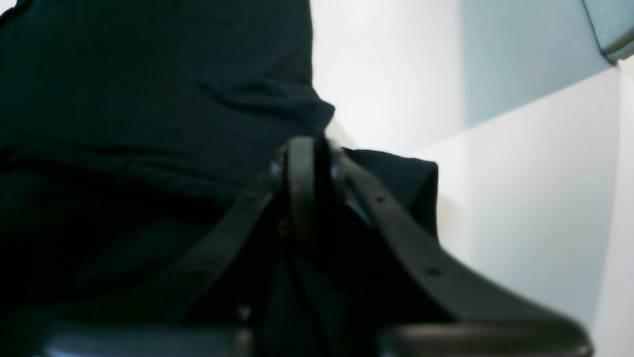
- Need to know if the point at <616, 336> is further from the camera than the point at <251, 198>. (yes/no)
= Yes
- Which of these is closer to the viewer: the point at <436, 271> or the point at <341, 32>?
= point at <436, 271>
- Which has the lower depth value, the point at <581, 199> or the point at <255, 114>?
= point at <255, 114>
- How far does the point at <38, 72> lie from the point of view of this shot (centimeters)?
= 14.6
